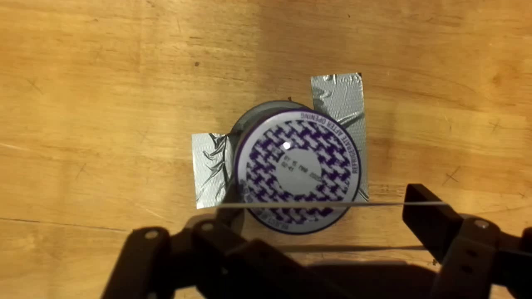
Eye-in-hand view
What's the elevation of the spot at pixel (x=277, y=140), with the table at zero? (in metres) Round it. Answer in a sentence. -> It's 0.14 meters up.
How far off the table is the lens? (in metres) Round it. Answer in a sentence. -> It's 0.29 meters up.
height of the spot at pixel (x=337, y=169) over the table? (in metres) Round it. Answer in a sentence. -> It's 0.14 meters up.
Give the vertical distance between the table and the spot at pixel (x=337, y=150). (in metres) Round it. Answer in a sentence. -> It's 0.14 meters up.
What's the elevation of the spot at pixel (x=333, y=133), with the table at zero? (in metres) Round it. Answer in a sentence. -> It's 0.14 meters up.
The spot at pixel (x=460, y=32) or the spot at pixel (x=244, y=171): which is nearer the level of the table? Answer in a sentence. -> The spot at pixel (x=460, y=32) is lower.
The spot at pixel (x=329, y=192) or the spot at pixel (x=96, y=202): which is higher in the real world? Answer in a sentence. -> The spot at pixel (x=329, y=192) is higher.
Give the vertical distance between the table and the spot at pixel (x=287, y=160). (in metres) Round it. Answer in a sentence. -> It's 0.14 meters up.
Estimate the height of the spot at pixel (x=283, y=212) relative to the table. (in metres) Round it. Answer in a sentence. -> It's 0.14 meters up.
